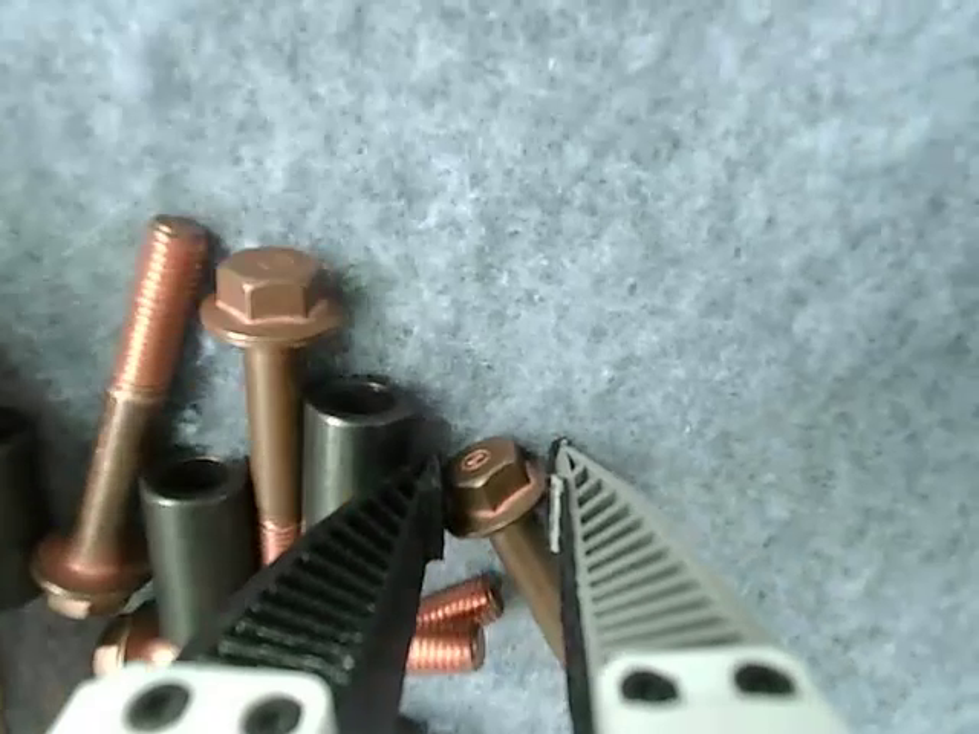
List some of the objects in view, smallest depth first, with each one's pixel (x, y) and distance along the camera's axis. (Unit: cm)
dark metal cylindrical sleeve: [360, 430]; 10.9 cm
dark metal cylindrical sleeve: [199, 511]; 11.5 cm
dark metal cylindrical sleeve: [23, 511]; 12.1 cm

